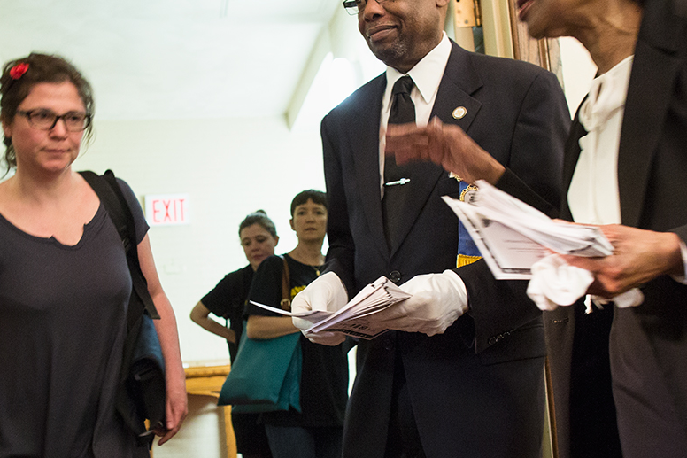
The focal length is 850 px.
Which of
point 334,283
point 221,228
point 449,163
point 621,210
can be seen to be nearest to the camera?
point 621,210

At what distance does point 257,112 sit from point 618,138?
26.2 feet

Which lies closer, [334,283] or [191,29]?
[334,283]

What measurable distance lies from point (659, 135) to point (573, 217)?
0.22 metres

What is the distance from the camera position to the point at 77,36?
6.79 metres

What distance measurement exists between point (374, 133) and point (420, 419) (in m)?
0.59

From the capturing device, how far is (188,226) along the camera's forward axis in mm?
8540

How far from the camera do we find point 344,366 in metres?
3.30

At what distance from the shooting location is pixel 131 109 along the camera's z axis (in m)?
8.51

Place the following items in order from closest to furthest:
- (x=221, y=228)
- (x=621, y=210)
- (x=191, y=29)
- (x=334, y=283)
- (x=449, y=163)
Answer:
1. (x=621, y=210)
2. (x=449, y=163)
3. (x=334, y=283)
4. (x=191, y=29)
5. (x=221, y=228)

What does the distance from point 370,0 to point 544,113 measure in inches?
16.4

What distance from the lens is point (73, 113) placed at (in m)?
1.89

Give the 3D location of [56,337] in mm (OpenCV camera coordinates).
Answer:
(-620, 233, 1782)

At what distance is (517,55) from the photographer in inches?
94.0

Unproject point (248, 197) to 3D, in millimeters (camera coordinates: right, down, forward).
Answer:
(-986, -323, 8746)

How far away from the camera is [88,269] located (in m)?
1.85

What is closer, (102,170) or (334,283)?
(334,283)

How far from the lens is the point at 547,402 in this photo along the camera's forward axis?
2.28 metres

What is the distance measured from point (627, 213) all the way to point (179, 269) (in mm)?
7572

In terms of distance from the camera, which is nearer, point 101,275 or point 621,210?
point 621,210

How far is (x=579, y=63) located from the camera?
244 cm

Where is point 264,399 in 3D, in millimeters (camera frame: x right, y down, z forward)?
(-282, 604, 2979)

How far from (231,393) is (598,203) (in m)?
2.02
